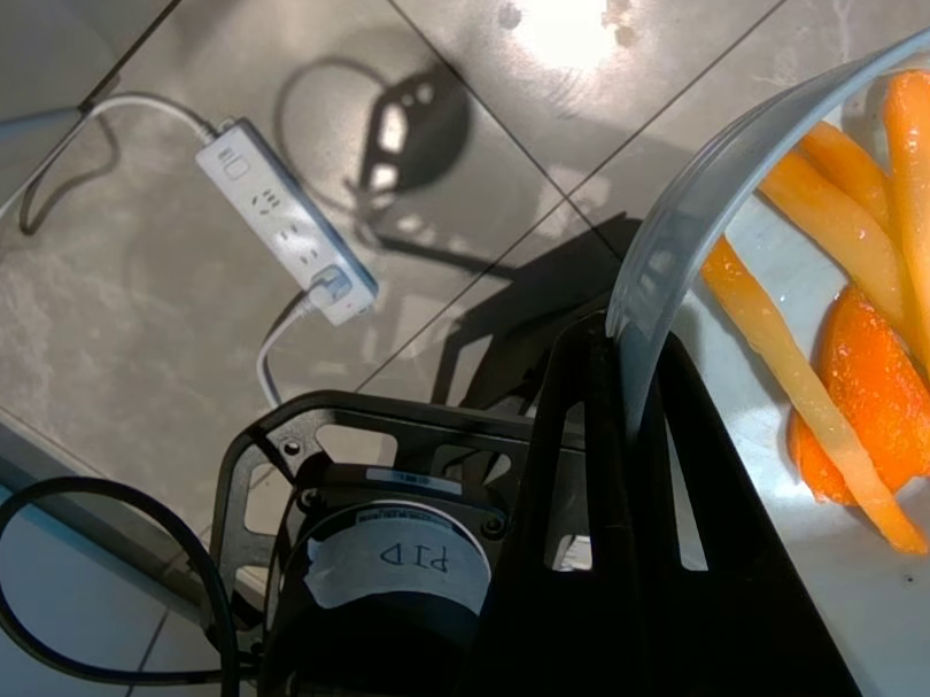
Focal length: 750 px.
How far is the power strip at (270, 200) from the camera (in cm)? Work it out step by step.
Real size ≈ 20.8 cm
Opposite edges: (219, 138), (361, 311)
Size in the image = sqrt((361 - 219)^2 + (311 - 138)^2) = 224 px
Distance from the camera = focal length * real size / size in the image = 750 * 20.8 / 224 = 69.6 cm
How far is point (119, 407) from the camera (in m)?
0.829
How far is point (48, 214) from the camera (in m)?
0.731
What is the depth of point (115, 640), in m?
0.748
